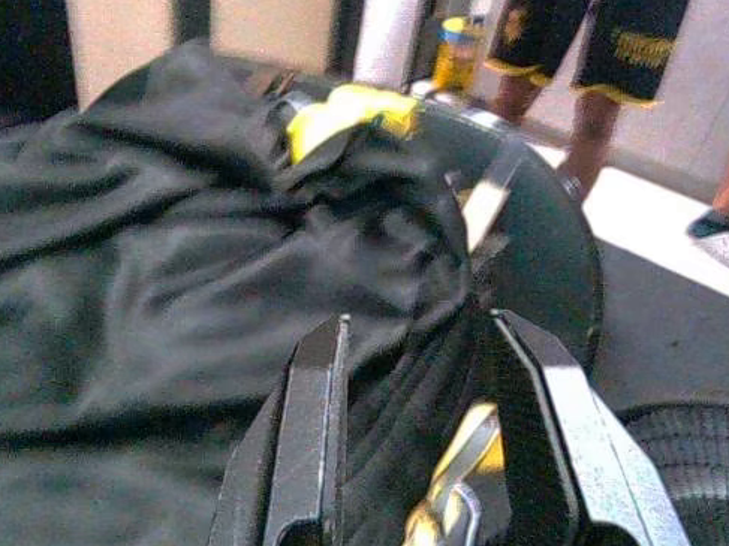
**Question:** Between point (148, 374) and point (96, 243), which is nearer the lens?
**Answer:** point (148, 374)

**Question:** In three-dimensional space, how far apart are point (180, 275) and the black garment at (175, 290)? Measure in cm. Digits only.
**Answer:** 0.6

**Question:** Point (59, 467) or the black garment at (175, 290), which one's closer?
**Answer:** point (59, 467)

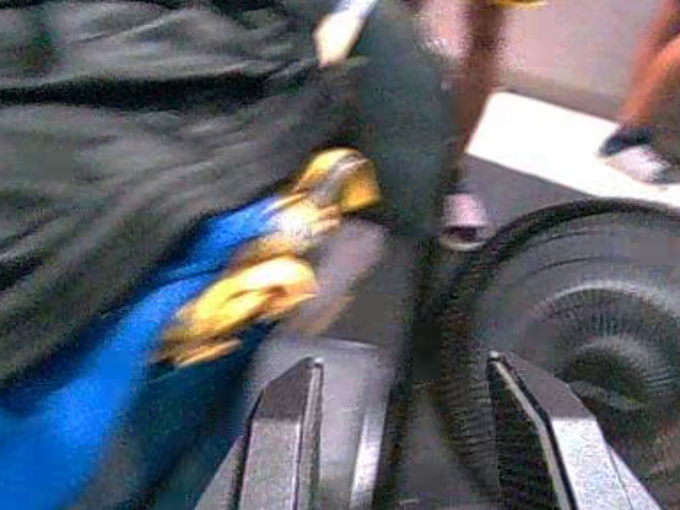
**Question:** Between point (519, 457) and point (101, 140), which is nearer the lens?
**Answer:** point (519, 457)

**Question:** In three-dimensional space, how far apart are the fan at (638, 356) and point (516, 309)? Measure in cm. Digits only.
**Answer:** 10.3

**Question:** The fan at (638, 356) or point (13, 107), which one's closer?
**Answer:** point (13, 107)

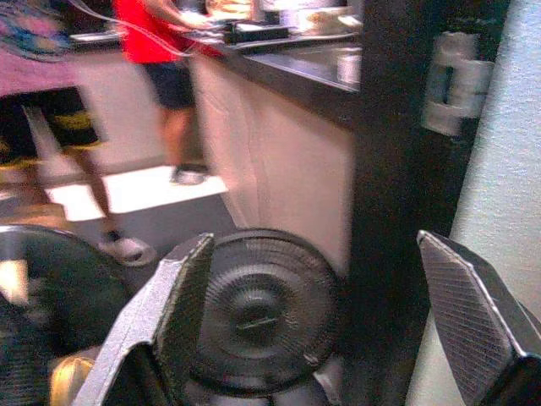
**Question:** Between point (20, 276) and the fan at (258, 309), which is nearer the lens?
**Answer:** point (20, 276)

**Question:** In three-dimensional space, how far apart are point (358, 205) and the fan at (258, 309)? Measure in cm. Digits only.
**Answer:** 30.1

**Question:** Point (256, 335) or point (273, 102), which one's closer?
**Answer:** point (256, 335)

